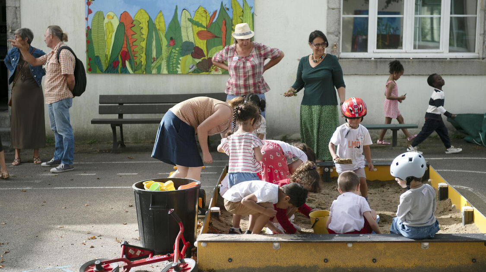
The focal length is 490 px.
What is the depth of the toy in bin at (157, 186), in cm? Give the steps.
Edges: (143, 185), (174, 185)
Actual span ≈ 25.8 cm
Apparent span = 174 − 143 = 31 px
Distance from the camera = focal length × actual span ÷ apparent span = 490 × 25.8 ÷ 31 = 407.8 cm
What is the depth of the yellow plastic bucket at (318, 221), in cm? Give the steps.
Edges: (319, 210), (319, 233)
Actual span ≈ 21.1 cm
Apparent span = 233 − 210 = 23 px
Distance from the camera = focal length × actual span ÷ apparent span = 490 × 21.1 ÷ 23 = 449.5 cm
